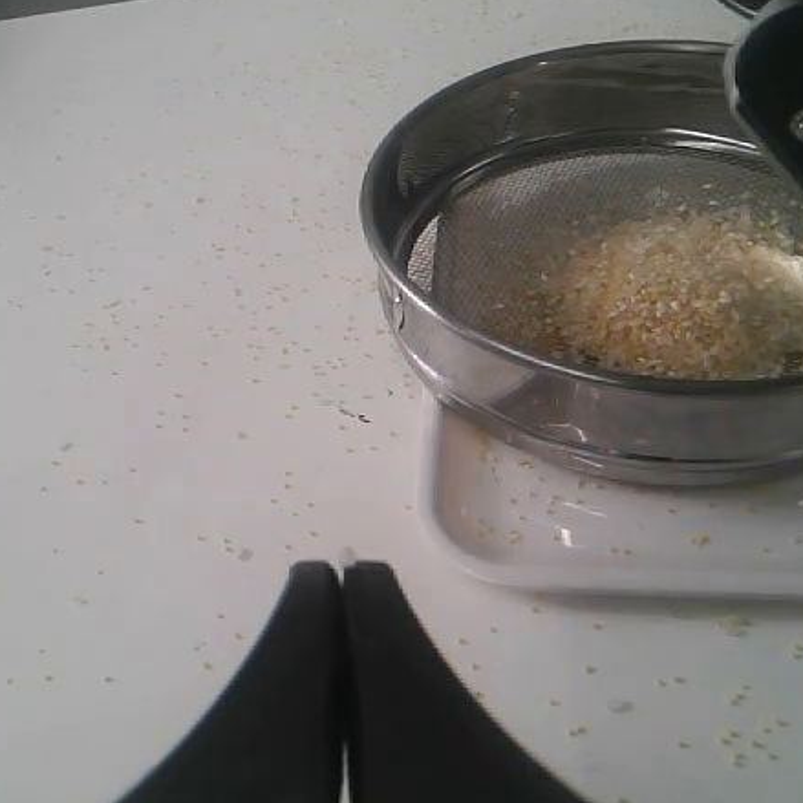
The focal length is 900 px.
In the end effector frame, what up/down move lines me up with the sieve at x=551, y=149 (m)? 0.031 m up
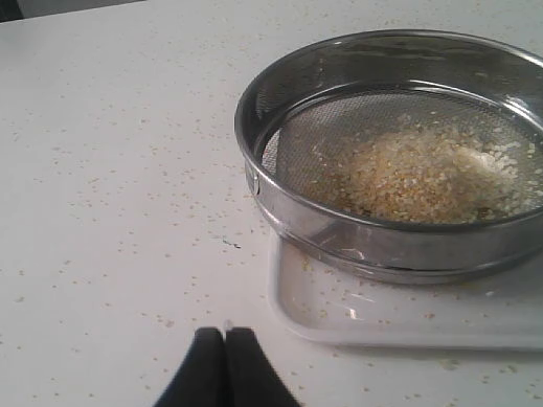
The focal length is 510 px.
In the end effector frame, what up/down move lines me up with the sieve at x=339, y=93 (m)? 0.030 m up
